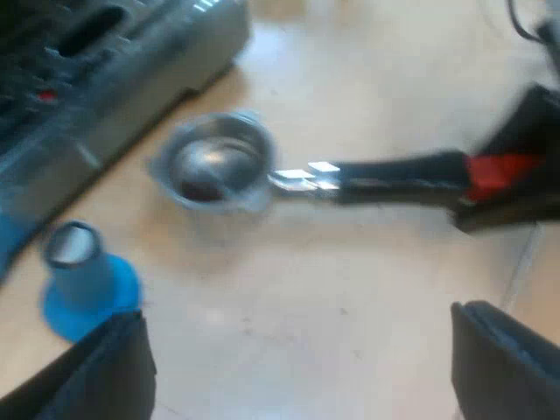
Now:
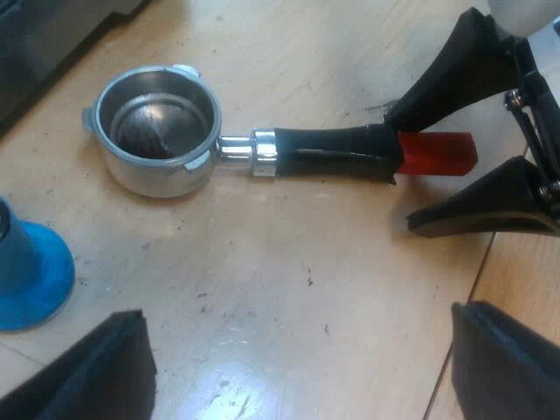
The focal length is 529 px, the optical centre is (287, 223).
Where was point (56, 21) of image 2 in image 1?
[139, 95]
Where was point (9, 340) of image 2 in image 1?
hidden
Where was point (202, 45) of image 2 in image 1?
[257, 113]
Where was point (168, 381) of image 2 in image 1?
[212, 393]
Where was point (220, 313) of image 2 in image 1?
[259, 338]
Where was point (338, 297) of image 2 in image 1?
[366, 330]
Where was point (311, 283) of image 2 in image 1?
[342, 316]
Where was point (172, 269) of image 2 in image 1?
[221, 298]
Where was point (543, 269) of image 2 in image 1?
out of view
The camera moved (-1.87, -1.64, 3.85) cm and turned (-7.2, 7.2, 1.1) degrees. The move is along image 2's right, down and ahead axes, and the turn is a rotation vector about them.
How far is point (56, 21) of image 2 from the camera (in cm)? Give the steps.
Same point in image 1: (139, 95)
Lens distortion: small
Corrected for the turn = (139, 95) rotated by (7.2, -7.2, -1.1) degrees = (53, 18)
Shift in x = 53 - 56 = -3 px, too small to triangulate
Depth: about 25.6 cm
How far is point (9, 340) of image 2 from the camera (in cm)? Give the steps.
Same point in image 1: hidden, so can't triangulate
Depth: about 23.2 cm
